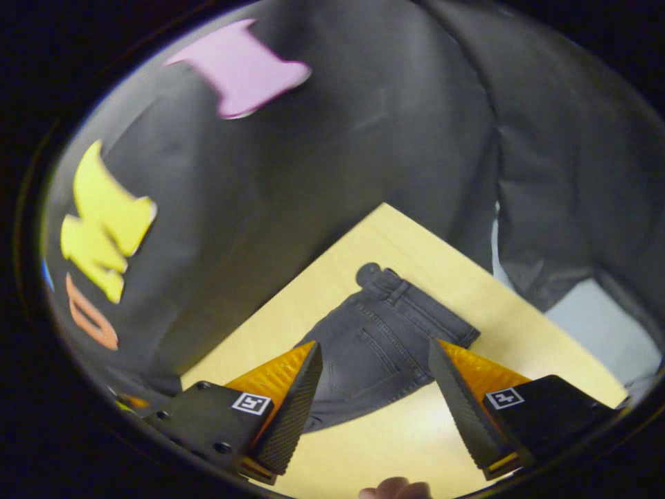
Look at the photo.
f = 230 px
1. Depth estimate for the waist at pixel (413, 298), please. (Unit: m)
around 0.308 m
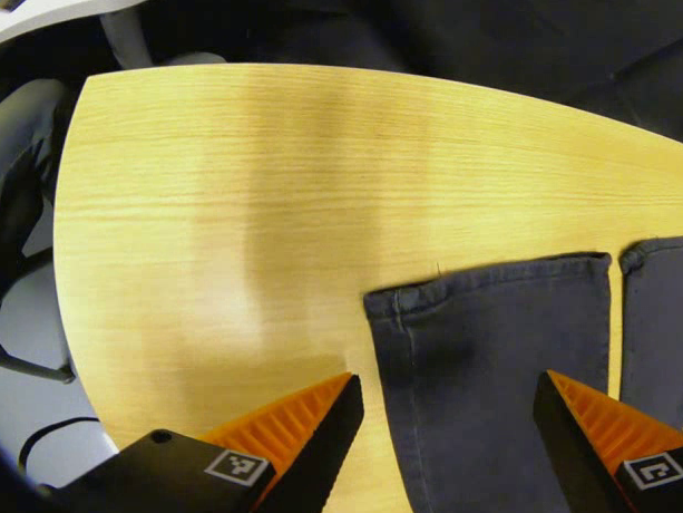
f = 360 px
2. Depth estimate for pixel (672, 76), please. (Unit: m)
around 0.338 m
